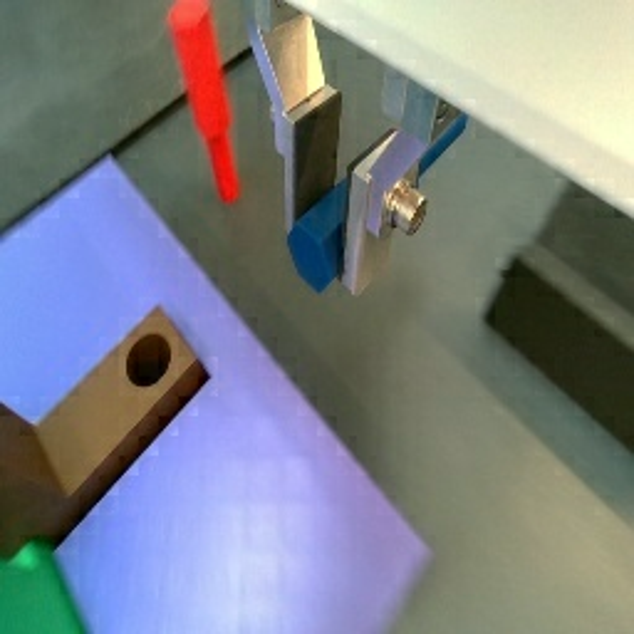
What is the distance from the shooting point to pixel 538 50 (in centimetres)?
5.8

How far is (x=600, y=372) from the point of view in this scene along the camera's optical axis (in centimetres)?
19.2

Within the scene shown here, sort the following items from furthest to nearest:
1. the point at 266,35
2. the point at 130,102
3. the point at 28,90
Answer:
the point at 130,102, the point at 28,90, the point at 266,35

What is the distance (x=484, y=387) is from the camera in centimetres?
21.9

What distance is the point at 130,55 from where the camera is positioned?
30.5cm

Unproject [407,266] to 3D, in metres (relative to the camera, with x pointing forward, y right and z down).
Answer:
(0.255, 0.064, -0.026)

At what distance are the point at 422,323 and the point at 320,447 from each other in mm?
111

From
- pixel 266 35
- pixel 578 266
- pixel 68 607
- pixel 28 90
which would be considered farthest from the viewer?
pixel 28 90

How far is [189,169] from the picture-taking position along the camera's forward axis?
30.0 cm

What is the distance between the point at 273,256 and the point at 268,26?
156 millimetres

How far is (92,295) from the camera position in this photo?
0.189 metres

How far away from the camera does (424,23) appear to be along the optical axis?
0.066 m

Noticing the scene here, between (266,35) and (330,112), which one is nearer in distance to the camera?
(266,35)

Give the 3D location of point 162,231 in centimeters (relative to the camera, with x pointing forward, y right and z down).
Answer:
(20.3, -7.7, -3.5)

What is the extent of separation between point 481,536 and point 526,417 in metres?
0.057

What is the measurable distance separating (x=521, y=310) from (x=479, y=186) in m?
0.098

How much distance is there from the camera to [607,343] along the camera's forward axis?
181 millimetres

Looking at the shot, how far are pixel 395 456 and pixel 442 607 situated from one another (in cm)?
5.6

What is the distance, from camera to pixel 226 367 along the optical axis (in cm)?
17.0

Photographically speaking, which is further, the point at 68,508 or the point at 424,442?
the point at 424,442

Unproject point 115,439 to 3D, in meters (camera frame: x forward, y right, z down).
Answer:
(0.149, -0.075, 0.035)

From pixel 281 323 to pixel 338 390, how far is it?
1.90 inches
